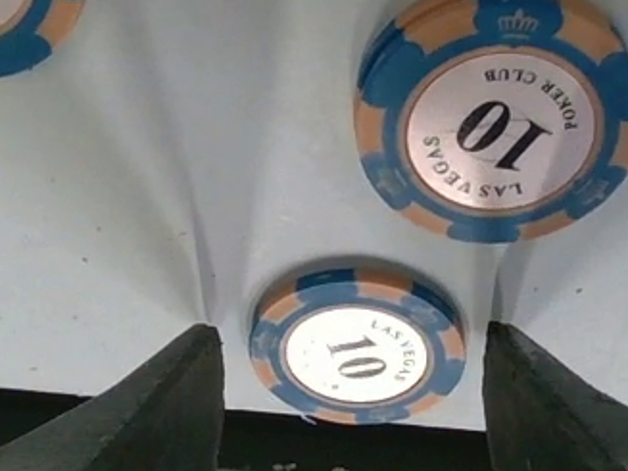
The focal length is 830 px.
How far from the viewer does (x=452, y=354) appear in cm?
15.2

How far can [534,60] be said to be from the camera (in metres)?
0.11

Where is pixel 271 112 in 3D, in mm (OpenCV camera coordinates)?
(-6, -18, 123)

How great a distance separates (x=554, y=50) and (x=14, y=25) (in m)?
0.07

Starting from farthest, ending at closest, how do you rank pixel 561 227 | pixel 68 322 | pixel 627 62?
pixel 68 322, pixel 561 227, pixel 627 62

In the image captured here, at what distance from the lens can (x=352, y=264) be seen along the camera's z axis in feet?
0.47

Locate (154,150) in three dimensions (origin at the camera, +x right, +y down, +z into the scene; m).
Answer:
(-0.025, -0.013, 0.130)

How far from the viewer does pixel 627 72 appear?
4.21 inches

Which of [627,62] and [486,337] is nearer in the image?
[627,62]

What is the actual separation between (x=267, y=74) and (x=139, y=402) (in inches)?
1.93

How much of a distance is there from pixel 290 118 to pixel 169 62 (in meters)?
0.02

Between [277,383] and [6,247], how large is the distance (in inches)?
2.20

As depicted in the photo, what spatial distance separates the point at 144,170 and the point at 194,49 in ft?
0.08

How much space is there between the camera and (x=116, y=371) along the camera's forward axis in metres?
0.17

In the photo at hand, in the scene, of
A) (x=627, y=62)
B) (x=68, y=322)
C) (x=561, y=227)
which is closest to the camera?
(x=627, y=62)

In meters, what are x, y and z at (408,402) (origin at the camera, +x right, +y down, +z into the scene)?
(0.019, 0.033, 0.162)

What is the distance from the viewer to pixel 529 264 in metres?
0.14

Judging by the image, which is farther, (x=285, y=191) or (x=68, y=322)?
(x=68, y=322)

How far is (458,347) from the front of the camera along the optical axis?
0.494ft

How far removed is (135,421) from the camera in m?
0.10

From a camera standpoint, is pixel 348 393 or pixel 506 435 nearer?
pixel 506 435

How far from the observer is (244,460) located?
0.595 feet
